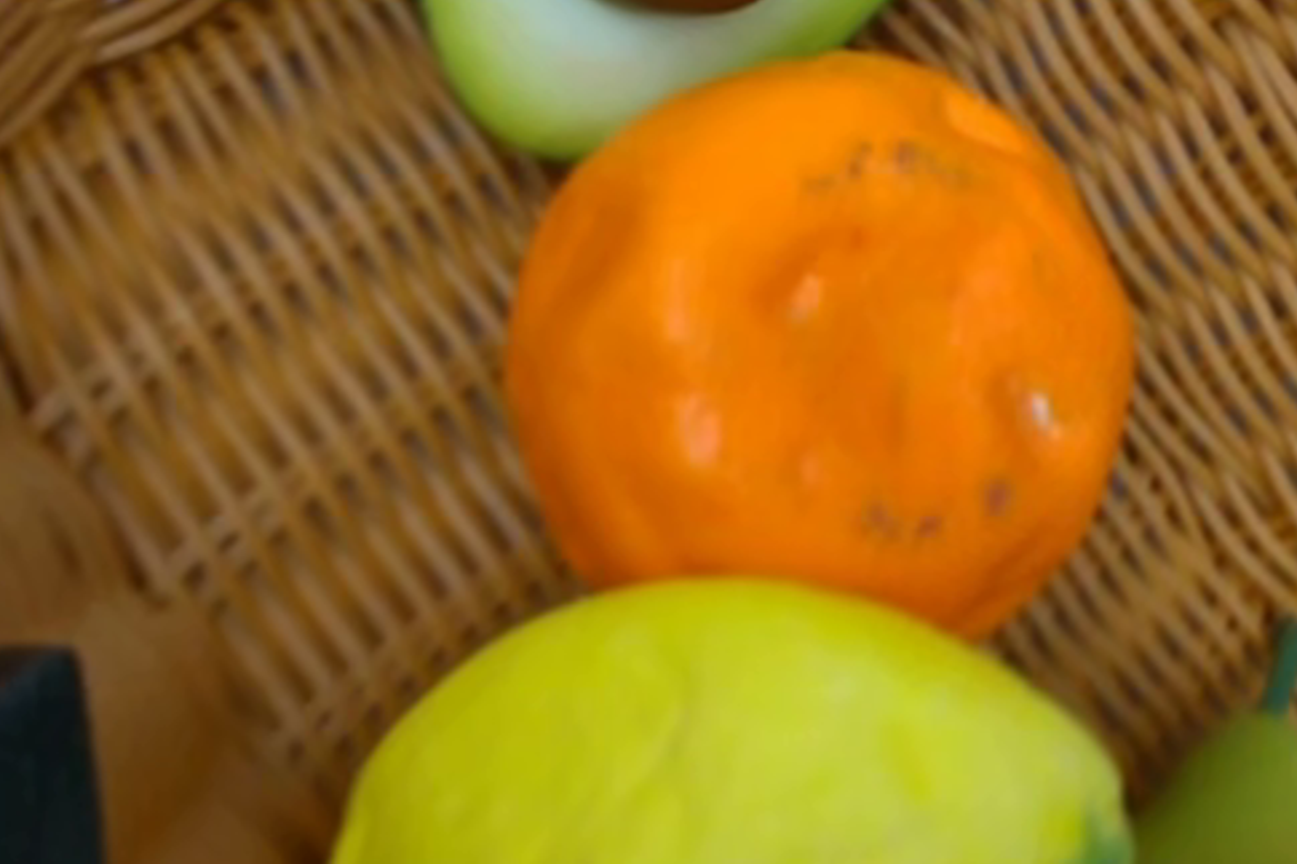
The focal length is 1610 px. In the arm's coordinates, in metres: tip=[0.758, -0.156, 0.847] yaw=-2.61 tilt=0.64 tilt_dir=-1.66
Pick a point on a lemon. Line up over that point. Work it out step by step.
Lemon: at (731, 771)
Spot straight below the gripper: (538, 664)
Error right in the image ≈ 0.012 m
Error up in the image ≈ -0.009 m
Image right, in the arm's axes = (cos(yaw), sin(yaw)) = (cos(-2.61), sin(-2.61)) = (-0.862, -0.507)
Image up, in the arm's axes = (-sin(yaw), cos(yaw)) = (0.507, -0.862)
Move = error right × image right + error up × image up = 0.012 × (-0.862, -0.507) + (-0.009) × (0.507, -0.862) = (-0.015, 0.002) m
New position = tip + move = (0.758, -0.156) + (-0.015, 0.002) = (0.743, -0.154) m
Length of the move = √((-0.015)² + 0.002²) = 0.015 m
Lined up before moving (within 0.02 m)? 0.015 < 0.02, so yes
